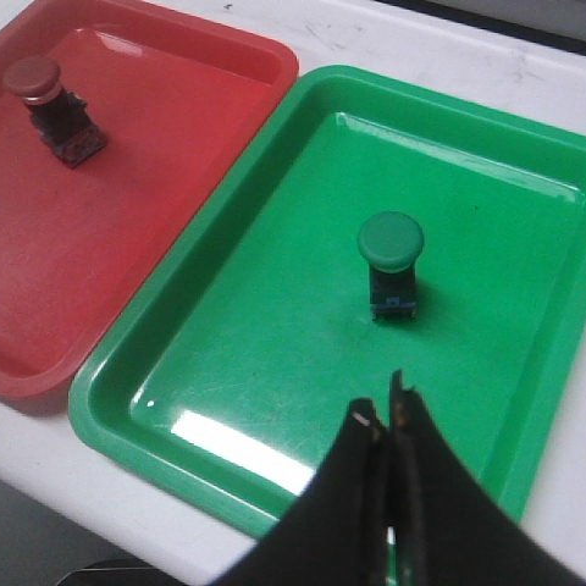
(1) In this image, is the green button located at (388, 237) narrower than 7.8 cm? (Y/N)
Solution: Y.
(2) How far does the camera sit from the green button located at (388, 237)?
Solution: 33.7 cm.
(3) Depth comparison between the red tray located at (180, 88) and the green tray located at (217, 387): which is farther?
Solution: The red tray.
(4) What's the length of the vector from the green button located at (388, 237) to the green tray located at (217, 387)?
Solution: 14.4 cm.
